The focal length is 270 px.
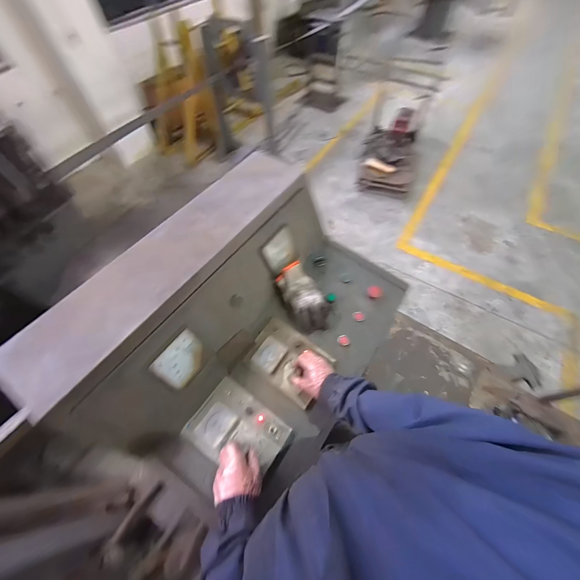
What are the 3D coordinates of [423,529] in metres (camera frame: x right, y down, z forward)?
(0.100, 0.180, 0.200)

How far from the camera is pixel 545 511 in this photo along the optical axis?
174 mm

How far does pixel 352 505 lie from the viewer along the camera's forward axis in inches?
10.61

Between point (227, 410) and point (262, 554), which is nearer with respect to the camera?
point (262, 554)

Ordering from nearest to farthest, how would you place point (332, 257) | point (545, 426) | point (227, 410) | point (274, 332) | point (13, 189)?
point (227, 410)
point (274, 332)
point (332, 257)
point (545, 426)
point (13, 189)

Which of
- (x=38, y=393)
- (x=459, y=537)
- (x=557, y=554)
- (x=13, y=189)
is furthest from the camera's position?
(x=13, y=189)

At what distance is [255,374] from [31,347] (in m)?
0.434

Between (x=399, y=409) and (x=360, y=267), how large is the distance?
50.6cm

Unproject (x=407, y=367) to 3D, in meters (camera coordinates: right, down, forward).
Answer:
(0.670, 0.440, 1.517)

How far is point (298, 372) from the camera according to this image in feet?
2.189

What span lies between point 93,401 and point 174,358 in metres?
0.148

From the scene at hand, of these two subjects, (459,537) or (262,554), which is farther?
(262,554)

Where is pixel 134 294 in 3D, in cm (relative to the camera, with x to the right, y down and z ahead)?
(-30.1, 0.9, 51.6)

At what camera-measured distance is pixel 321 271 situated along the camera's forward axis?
2.858 feet

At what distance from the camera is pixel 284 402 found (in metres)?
0.661

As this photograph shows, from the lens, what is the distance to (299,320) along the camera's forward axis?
73.7 cm

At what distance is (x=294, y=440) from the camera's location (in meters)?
0.627

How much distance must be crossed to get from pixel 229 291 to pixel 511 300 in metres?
2.551

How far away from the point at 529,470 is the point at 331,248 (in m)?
0.728

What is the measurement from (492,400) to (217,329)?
1435 millimetres

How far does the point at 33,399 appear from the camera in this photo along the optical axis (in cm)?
43.2

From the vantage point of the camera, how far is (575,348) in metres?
1.903
